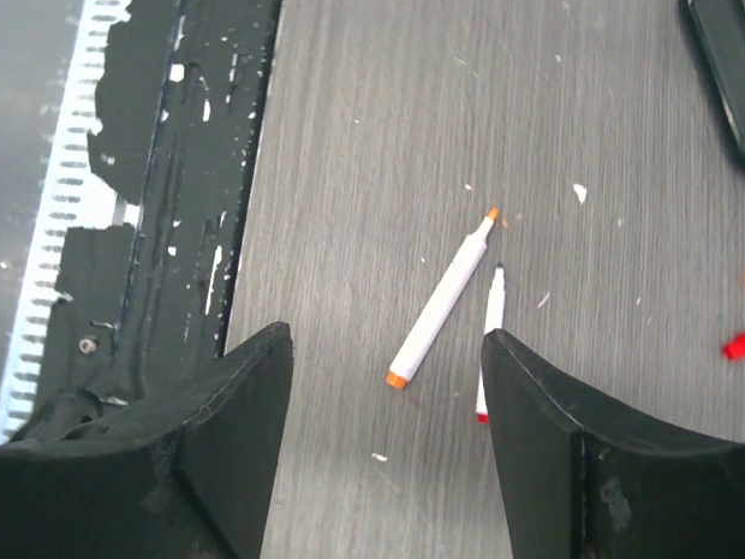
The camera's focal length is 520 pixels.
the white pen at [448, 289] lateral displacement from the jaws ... 3 cm right.
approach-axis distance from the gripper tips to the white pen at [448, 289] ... 10 cm.
